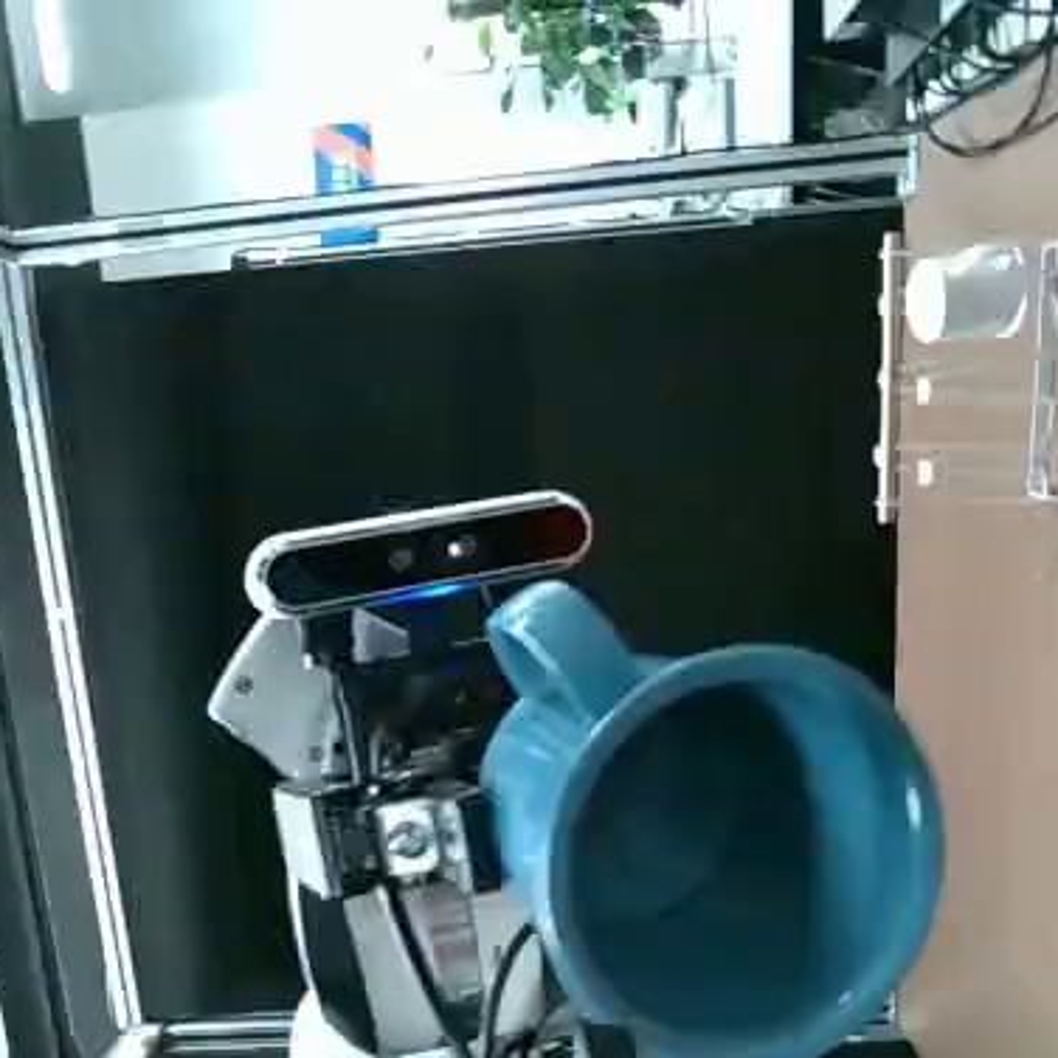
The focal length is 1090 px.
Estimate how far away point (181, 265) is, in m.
1.413
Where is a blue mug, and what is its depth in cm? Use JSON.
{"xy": [718, 817], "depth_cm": 25.2}
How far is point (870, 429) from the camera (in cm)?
140.3
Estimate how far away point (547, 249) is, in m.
1.380
